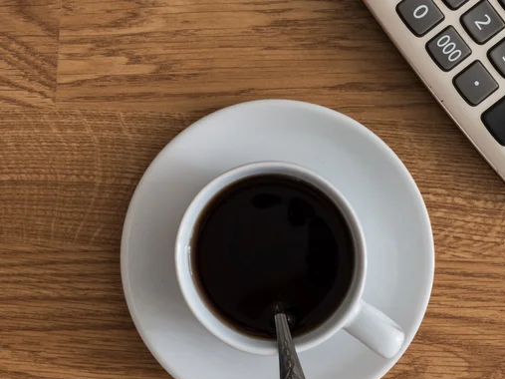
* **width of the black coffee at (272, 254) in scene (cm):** 6.6
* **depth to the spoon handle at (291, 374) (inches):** 14.7
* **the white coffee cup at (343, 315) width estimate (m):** 0.070
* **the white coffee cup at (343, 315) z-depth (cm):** 37.8
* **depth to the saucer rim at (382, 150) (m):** 0.399
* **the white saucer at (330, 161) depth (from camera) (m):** 0.406
